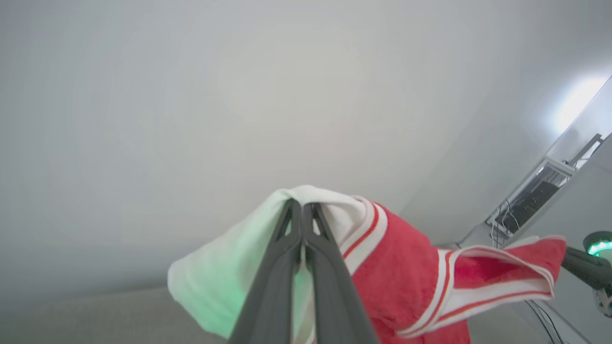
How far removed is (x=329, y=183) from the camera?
0.434m

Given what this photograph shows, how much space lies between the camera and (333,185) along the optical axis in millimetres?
442
